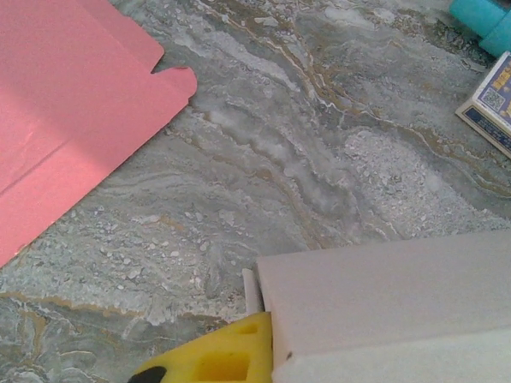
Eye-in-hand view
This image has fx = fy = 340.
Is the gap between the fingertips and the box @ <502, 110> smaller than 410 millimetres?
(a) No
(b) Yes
(b)
